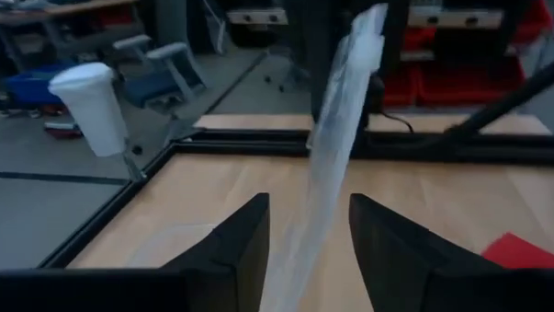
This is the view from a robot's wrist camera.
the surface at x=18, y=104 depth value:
3.2 meters
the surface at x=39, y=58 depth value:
3.0 meters
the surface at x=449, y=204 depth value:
0.4 meters
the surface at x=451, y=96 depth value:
1.7 meters
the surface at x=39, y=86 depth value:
2.4 meters
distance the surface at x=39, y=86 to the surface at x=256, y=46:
2.9 meters
